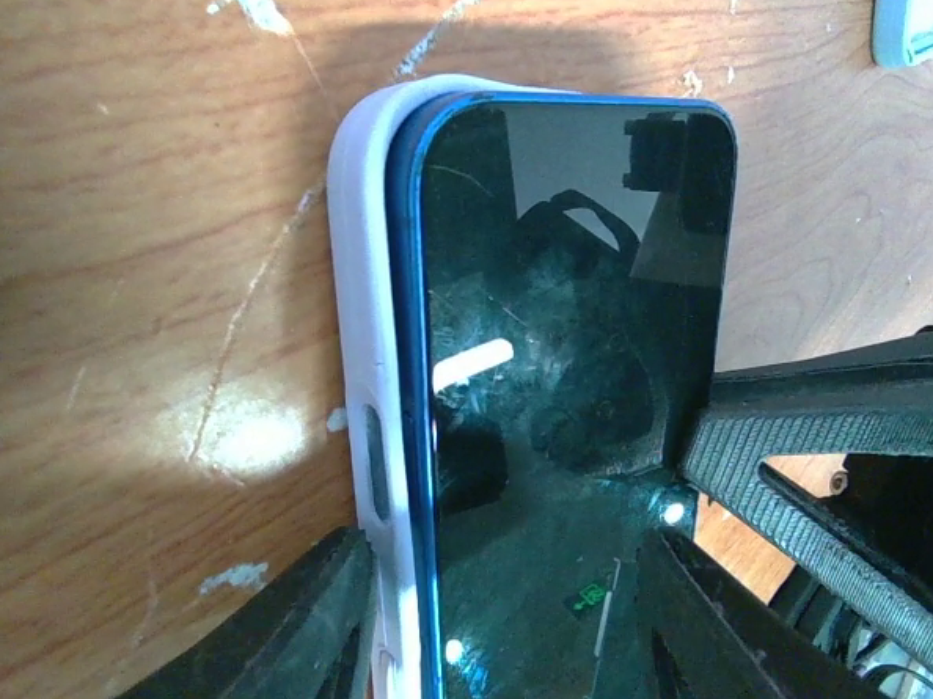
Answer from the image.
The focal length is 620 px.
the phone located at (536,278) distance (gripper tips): 4.4 centimetres
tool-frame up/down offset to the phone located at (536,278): 4.1 centimetres up
